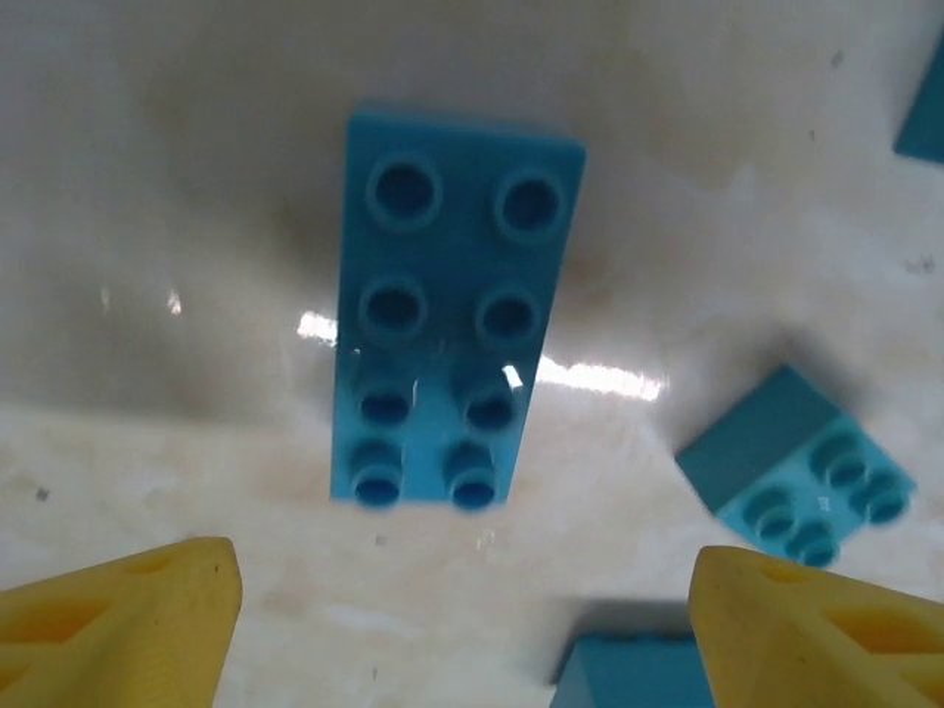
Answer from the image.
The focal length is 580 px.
Compared with the blue lego at [457, 207], the small blue brick at [608, 671] sits to the right in the photo.
toward the blue lego at [457, 207], the camera-relative depth direction for the small blue brick at [608, 671]: closer
Along the image's vertical axis, the small blue brick at [608, 671] is displaced from the blue lego at [457, 207] in this direction: down.
